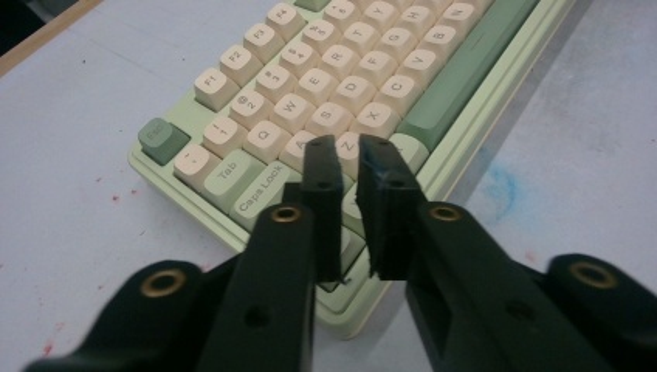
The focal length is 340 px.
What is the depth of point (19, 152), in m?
0.242
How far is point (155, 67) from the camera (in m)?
0.258
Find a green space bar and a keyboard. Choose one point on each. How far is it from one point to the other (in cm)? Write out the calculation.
Green space bar: at (428, 121), depth ~ 14.1 cm
Keyboard: at (400, 70), depth ~ 16.0 cm
Gap in the image plane ~ 2.9 cm
Depth gap = 16.0 - 14.1 = 1.9 cm
Total distance = sqrt(gap in the image plane**2 + depth gap**2) = sqrt(2.9**2 + 1.9**2) = 3.5 cm
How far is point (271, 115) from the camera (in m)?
0.161
